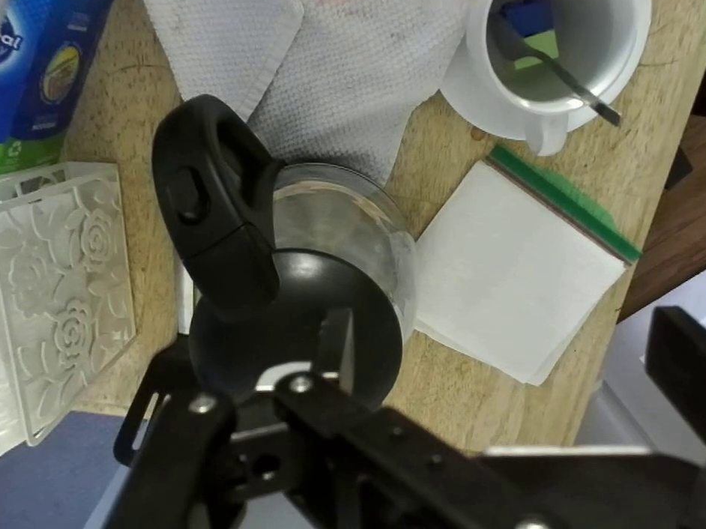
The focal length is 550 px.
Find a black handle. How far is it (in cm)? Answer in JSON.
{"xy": [211, 160], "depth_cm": 27.5}
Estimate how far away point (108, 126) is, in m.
0.415
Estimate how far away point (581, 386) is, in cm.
52.1
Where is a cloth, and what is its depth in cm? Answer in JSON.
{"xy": [518, 275], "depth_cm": 47.5}
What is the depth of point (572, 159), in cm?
45.2
